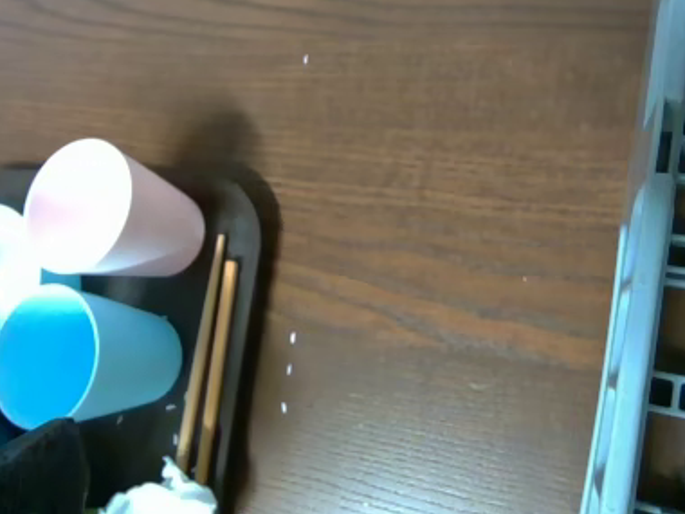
Determine the physical width of the pink cup at (114,220). Answer in cm.
Answer:
7 cm.
depth of the light-blue cup at (110,338)
Answer in cm.
Answer:
31 cm.
i need the depth for the pink cup at (114,220)
Answer in cm.
Answer:
32 cm.
